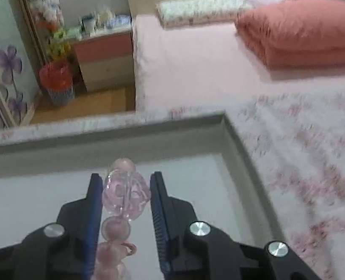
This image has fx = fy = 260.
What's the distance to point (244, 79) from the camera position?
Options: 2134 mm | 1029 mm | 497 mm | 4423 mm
1029 mm
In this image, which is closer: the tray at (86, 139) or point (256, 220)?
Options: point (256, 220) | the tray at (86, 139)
point (256, 220)
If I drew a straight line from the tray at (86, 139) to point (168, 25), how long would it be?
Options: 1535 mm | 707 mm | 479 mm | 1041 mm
1535 mm
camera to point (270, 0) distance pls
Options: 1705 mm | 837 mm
1705 mm
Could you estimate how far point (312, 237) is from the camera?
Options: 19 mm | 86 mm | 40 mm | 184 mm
184 mm
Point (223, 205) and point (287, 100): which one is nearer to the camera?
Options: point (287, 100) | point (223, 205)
point (223, 205)
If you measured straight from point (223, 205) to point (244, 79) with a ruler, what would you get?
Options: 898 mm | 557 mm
898 mm
